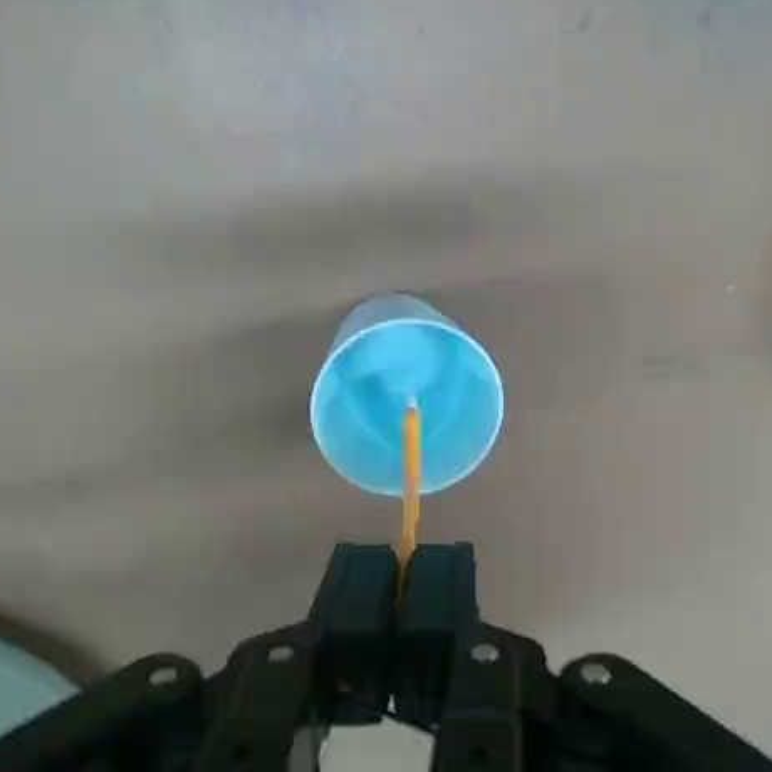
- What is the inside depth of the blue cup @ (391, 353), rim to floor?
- 7.2 cm
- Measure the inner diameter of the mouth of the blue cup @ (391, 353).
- 7.0 cm
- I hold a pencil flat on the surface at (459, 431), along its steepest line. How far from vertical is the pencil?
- 6°
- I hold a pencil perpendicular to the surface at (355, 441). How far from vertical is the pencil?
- 84°
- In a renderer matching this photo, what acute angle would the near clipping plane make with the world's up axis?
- 68°
